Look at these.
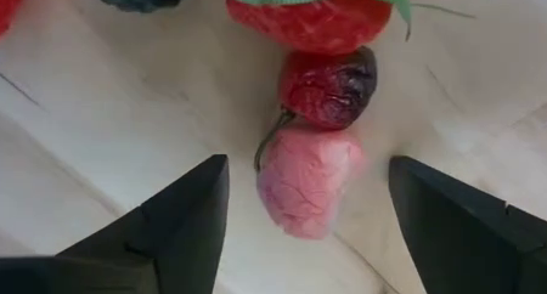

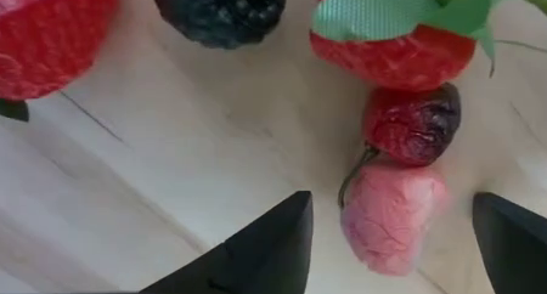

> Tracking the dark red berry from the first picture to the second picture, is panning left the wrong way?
yes
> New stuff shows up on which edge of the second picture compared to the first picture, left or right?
left
